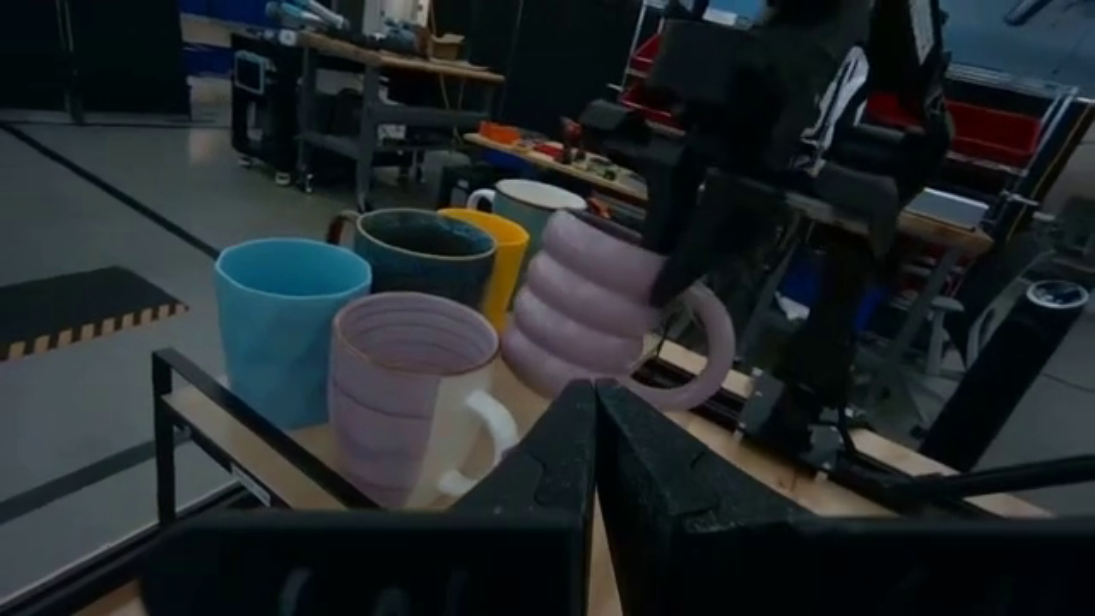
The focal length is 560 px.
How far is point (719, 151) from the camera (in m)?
0.299
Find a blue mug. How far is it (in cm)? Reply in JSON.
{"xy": [286, 279], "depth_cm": 36.0}
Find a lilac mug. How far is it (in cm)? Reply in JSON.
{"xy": [413, 402], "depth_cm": 25.6}
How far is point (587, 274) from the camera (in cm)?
31.6
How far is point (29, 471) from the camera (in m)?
1.412
